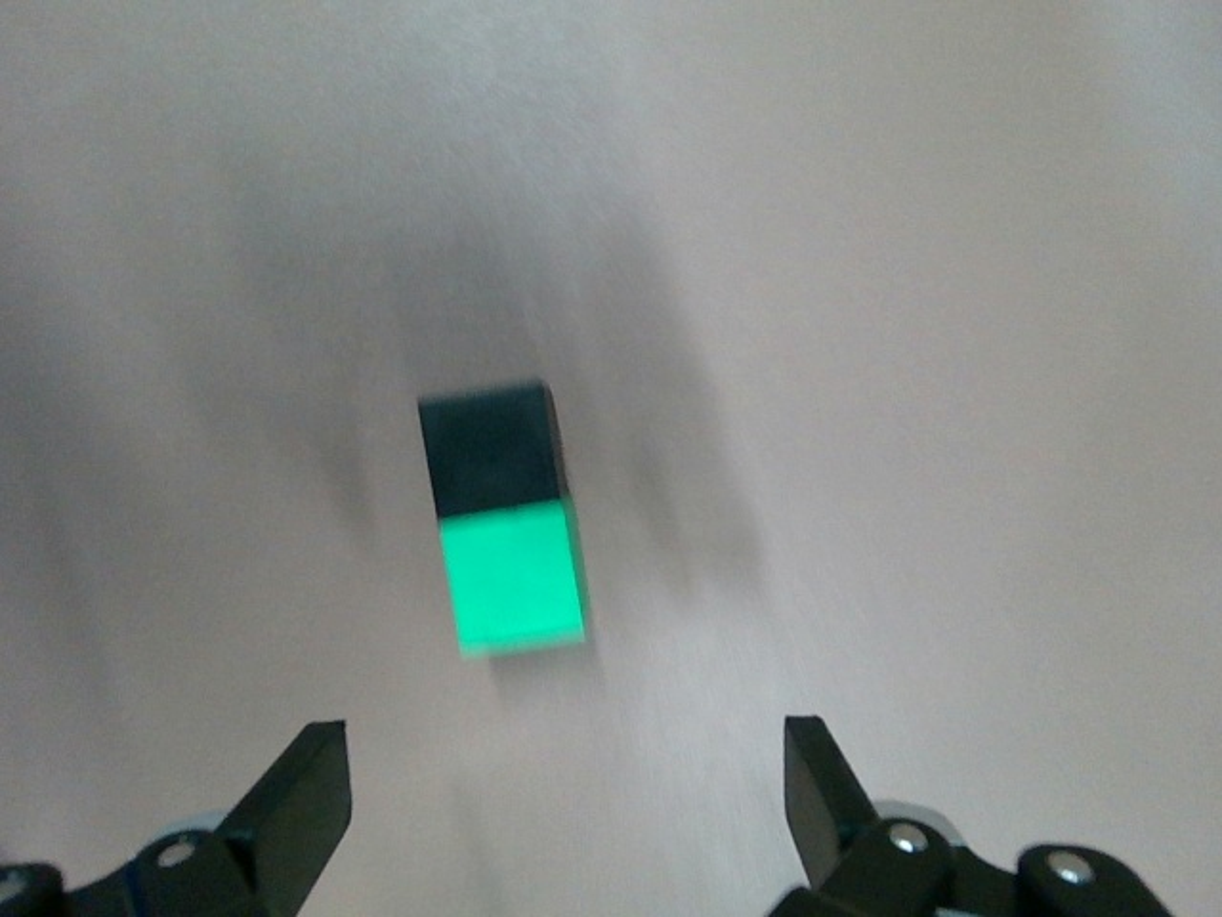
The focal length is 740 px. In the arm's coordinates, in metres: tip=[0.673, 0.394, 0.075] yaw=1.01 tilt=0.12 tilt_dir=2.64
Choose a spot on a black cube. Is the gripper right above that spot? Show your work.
Black cube: at (493, 444)
Spot straight below the gripper: (581, 649)
Offset right in the image ~ -0.020 m
Offset up in the image ~ 0.064 m
Image right, in the arm's axes = (cos(yaw), sin(yaw)) = (cos(1.01), sin(1.01)) = (0.532, 0.847)
Image up, in the arm's axes = (-sin(yaw), cos(yaw)) = (-0.847, 0.532)
Move = offset right * image right + offset up * image up = -0.020 * (0.532, 0.847) + 0.064 * (-0.847, 0.532) = (-0.065, 0.017) m
Target = tip + move = (0.673, 0.394) + (-0.065, 0.017) = (0.608, 0.411) m
Distance to move = sqrt((-0.065)**2 + 0.017**2) = 0.067 m
Lined up (within 0.02 m)? 0.067 >= 0.02, so no
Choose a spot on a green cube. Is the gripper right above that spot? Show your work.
Green cube: at (508, 581)
Spot straight below the gripper: (581, 649)
Offset right in the image ~ -0.017 m
Offset up in the image ~ 0.028 m
Image right, in the arm's axes = (cos(yaw), sin(yaw)) = (cos(1.01), sin(1.01)) = (0.532, 0.847)
Image up, in the arm's axes = (-sin(yaw), cos(yaw)) = (-0.847, 0.532)
Move = offset right * image right + offset up * image up = -0.017 * (0.532, 0.847) + 0.028 * (-0.847, 0.532) = (-0.033, 0.000) m
Target = tip + move = (0.673, 0.394) + (-0.033, 0.000) = (0.640, 0.394) m
Distance to move = sqrt((-0.033)**2 + 0.000**2) = 0.033 m
Lined up (within 0.02 m)? 0.033 >= 0.02, so no
